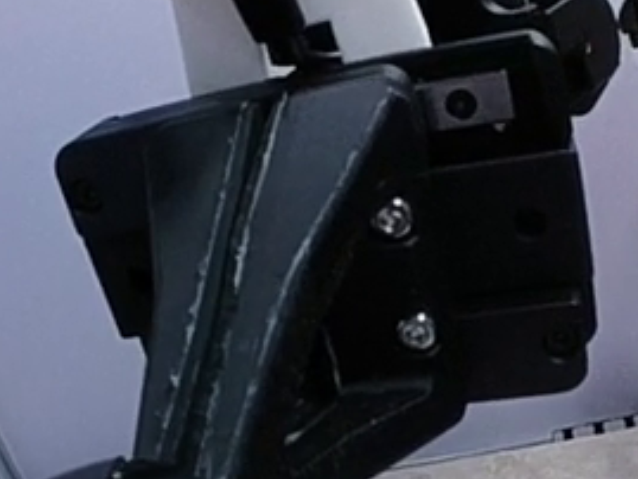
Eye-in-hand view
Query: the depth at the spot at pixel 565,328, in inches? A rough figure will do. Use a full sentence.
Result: From the viewpoint of this photo, the spot at pixel 565,328 is 6in away.
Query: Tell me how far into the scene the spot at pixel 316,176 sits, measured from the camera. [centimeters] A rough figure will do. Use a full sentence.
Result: The spot at pixel 316,176 lies at roughly 12cm from the camera.
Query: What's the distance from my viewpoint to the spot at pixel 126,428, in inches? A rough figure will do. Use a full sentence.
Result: The z-distance from the camera to the spot at pixel 126,428 is 35in.
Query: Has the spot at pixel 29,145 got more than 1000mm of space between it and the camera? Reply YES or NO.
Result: NO
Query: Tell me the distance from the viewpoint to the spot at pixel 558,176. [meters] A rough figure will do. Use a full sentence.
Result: The spot at pixel 558,176 sits 0.15m from the camera.
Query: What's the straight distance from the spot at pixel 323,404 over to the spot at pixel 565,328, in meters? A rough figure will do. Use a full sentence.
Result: The distance of the spot at pixel 323,404 from the spot at pixel 565,328 is about 0.05m.
